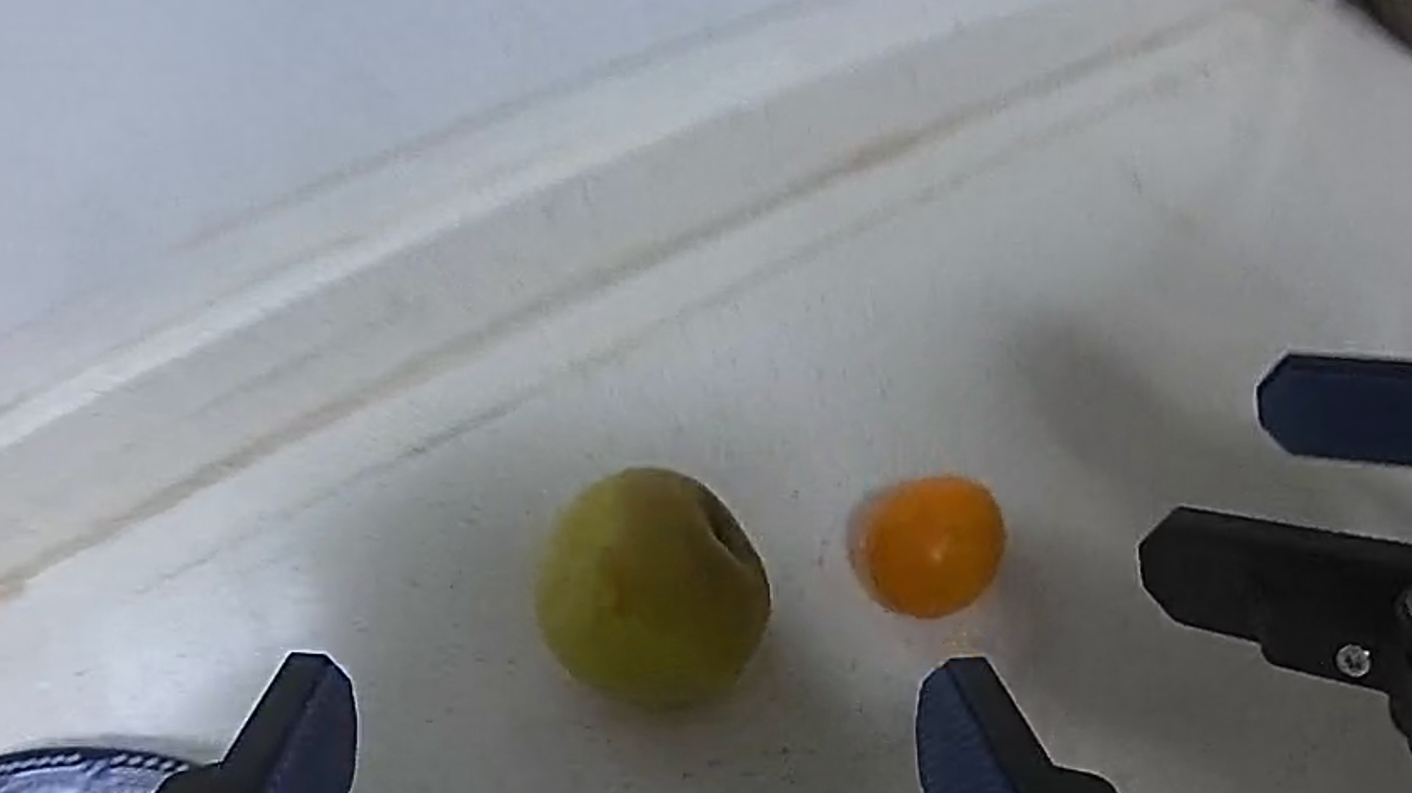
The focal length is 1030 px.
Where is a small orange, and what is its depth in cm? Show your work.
Position in the image: (928, 547)
Endpoints: (914, 477), (943, 619)
Span in the image = √((943 - 914)² + (619 - 477)²) = 145 px
Actual span ≈ 3.2 cm
Distance from the camera = focal length · actual span / span in the image = 1030 · 3.2 / 145 = 22.7 cm
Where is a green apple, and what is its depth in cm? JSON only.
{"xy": [651, 587], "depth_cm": 19.5}
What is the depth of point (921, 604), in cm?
22.0
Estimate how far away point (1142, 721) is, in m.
0.206
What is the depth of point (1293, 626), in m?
0.111
